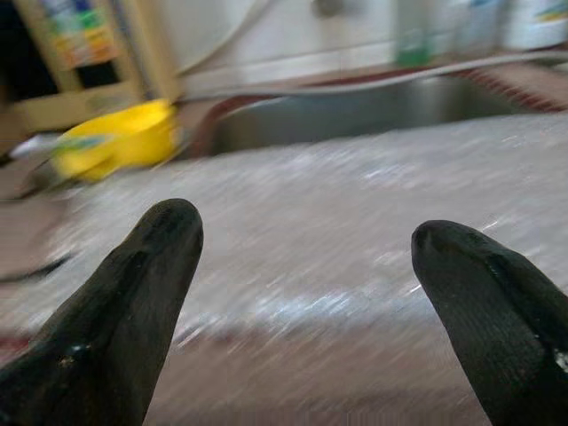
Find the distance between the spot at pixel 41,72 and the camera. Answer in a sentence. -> The spot at pixel 41,72 sits about 19.6 inches away.
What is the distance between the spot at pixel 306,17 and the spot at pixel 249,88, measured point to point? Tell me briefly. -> Close to 6.2 inches.
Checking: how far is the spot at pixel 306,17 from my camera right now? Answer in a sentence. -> I'd estimate 24.5 inches.
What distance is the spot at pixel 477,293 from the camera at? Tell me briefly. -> Looks like 2.9 inches.
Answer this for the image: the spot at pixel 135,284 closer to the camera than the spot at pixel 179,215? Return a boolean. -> True
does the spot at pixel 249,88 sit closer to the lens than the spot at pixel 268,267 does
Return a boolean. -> False
